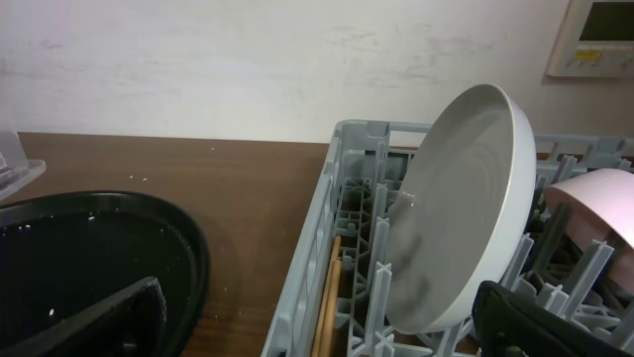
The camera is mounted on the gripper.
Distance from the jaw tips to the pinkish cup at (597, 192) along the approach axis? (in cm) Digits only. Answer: 15.2
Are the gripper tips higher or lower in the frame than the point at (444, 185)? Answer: lower
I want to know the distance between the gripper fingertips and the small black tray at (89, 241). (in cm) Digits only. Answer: 38.3
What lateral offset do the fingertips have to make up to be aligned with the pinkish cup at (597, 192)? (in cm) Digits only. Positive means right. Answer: 22.1
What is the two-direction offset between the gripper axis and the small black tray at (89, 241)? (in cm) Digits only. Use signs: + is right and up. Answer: [-26.3, -15.0]
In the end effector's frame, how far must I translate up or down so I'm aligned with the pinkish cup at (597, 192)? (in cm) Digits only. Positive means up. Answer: -4.3
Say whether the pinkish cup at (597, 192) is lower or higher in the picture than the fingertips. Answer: higher
